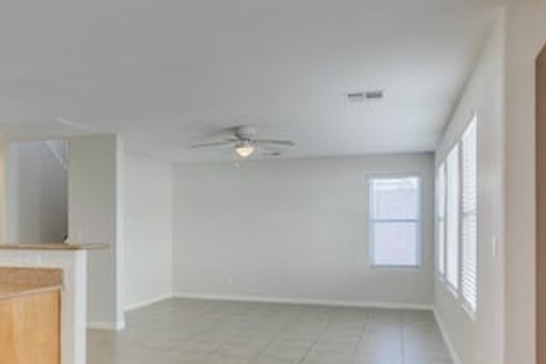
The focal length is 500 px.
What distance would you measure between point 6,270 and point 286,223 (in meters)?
5.99

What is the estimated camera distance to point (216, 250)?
9132 mm

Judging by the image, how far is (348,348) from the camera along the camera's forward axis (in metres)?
5.57

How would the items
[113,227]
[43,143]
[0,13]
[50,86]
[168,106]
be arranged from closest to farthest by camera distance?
[0,13] → [50,86] → [168,106] → [113,227] → [43,143]

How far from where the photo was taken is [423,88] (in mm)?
4576

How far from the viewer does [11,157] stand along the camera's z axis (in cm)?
718

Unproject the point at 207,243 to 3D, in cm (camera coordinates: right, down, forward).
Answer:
(-123, 115, 919)

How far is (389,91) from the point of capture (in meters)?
4.66

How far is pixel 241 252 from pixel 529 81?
6.63 m

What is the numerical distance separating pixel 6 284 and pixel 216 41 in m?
2.14

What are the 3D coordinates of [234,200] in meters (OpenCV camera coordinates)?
(-0.73, 0.36, 9.11)

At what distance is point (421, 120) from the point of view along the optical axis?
589 cm

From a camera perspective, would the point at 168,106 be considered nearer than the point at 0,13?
No

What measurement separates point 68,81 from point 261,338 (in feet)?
12.1

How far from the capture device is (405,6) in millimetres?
2894

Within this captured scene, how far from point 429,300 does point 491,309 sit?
5285 mm

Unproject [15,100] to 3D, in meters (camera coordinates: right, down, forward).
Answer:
(-2.45, -0.76, 4.60)

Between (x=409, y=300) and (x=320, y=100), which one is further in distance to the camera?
(x=409, y=300)

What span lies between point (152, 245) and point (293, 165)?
284cm

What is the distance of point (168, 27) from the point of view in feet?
10.0

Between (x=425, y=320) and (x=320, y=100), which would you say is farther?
(x=425, y=320)

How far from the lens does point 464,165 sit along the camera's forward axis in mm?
4808

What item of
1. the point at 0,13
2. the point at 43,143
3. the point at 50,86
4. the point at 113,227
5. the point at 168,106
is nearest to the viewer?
the point at 0,13
